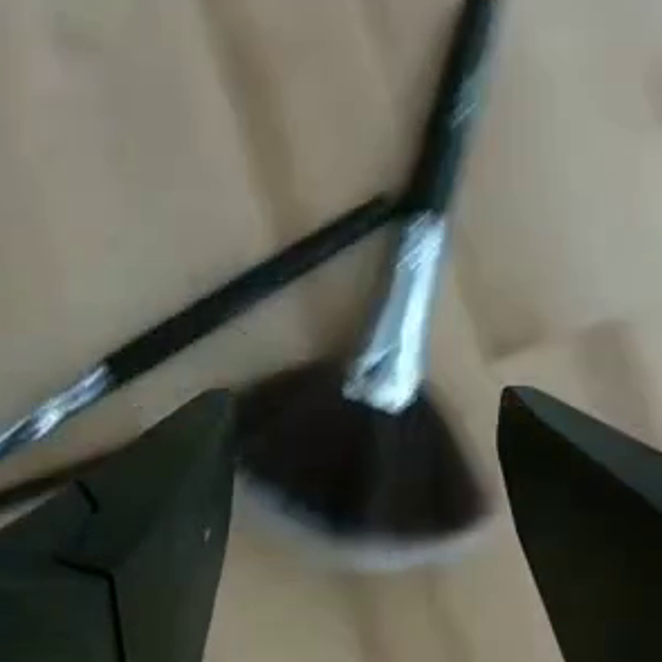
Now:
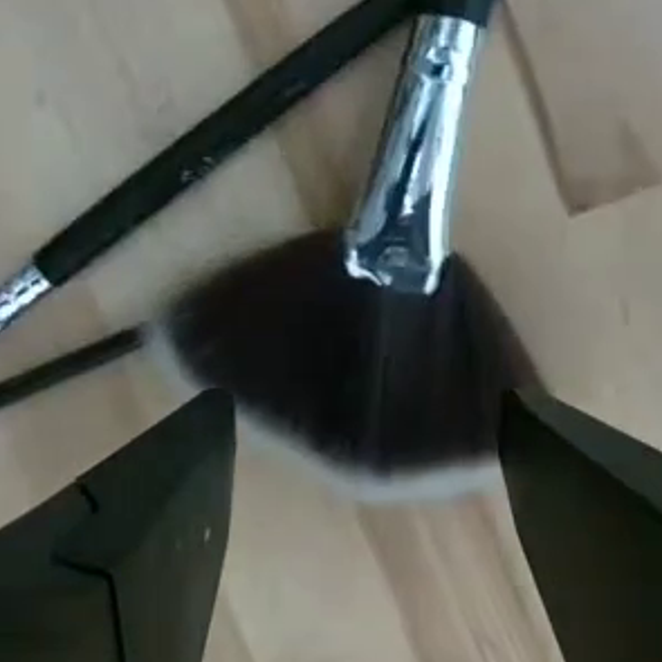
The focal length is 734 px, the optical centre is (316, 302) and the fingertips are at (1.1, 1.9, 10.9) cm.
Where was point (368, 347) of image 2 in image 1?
[365, 448]
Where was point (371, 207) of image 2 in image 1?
[364, 348]
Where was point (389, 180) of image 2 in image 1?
[384, 326]
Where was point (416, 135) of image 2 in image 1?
[403, 296]
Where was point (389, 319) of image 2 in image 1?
[379, 429]
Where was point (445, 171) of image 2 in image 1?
[419, 324]
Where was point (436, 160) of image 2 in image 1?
[413, 316]
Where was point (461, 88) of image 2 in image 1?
[432, 267]
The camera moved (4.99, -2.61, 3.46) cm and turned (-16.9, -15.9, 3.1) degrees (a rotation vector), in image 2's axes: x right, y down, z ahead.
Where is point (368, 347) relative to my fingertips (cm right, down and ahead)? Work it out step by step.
Match in image 1: (365, 448)
Lens distortion: small
Without the rotation = (365, 448) rotated by (16.9, 15.9, -3.1) degrees = (581, 221)
Shift in x = 581 - 368 = 213 px
Pixels from centre = 581 - 316 = 265 px
Depth = (focal length * move right - pixels from centre * move ahead) / shift = (734 * 4.99 - 265 * 3.46) / 213 = (3662.66 - 916.9) / 213 = 2745.76 / 213 = 12.9 cm
Right of the camera = (x - centre x) * depth / focal length = (368 - 316) * 12.9 / 734 = 0.9 cm
Down from the camera = (y - centre y) * depth / focal length = (347 - 302) * 12.9 / 734 = 0.8 cm
From the fingertips = (right, down, depth) - fingertips = (0.9, 0.8, 12.9) - (1.1, 1.9, 10.9) = (-0.2, -1.1, 2.0) cm
Between the fingers? no
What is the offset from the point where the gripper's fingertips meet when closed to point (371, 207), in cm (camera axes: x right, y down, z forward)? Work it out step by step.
Match in image 1: (364, 348)
Lens distortion: small
Without the rotation = (364, 348) rotated by (16.9, 15.9, -3.1) degrees = (580, 114)
Shift in x = 580 - 371 = 209 px
Pixels from centre = 580 - 316 = 264 px
Depth = (focal length * move right - pixels from centre * move ahead) / shift = (734 * 4.99 - 264 * 3.46) / 209 = (3662.66 - 913.44) / 209 = 2749.22 / 209 = 13.2 cm
Right of the camera = (x - centre x) * depth / focal length = (371 - 316) * 13.2 / 734 = 1.0 cm
Down from the camera = (y - centre y) * depth / focal length = (207 - 302) * 13.2 / 734 = -1.7 cm
From the fingertips = (right, down, depth) - fingertips = (1.0, -1.7, 13.2) - (1.1, 1.9, 10.9) = (-0.1, -3.6, 2.3) cm
Between the fingers? no
